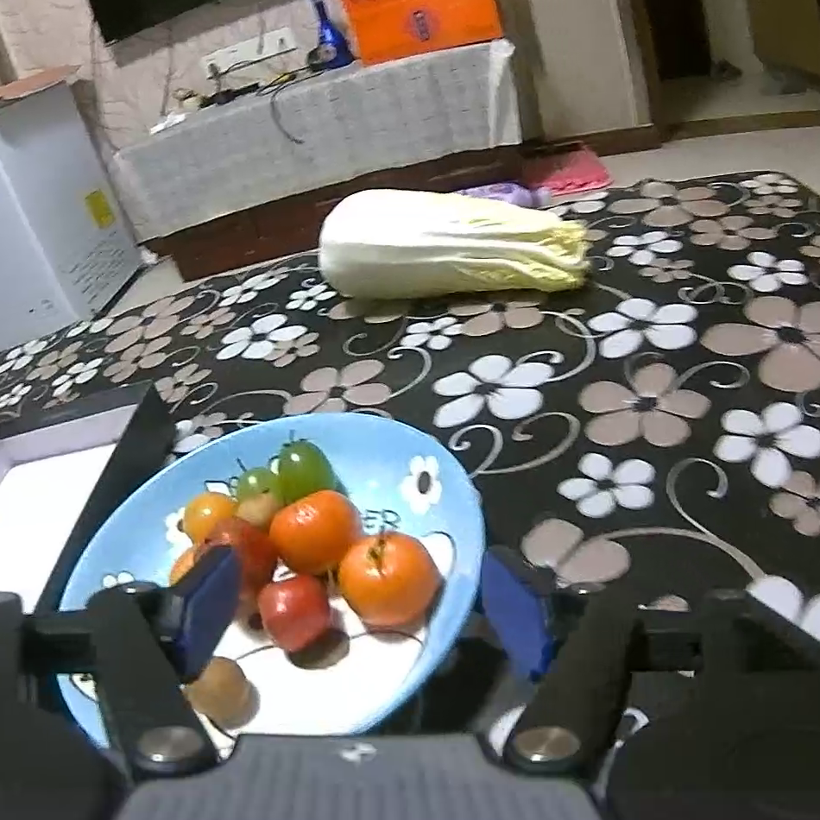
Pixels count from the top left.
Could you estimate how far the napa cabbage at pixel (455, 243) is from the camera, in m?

0.439 m

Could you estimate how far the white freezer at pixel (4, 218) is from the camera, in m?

1.713 m

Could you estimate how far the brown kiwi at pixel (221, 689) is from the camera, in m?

0.228 m

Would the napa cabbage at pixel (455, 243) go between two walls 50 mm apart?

No

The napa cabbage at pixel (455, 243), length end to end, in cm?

19.7 cm

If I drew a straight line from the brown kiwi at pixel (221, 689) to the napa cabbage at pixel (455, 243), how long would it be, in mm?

330 mm

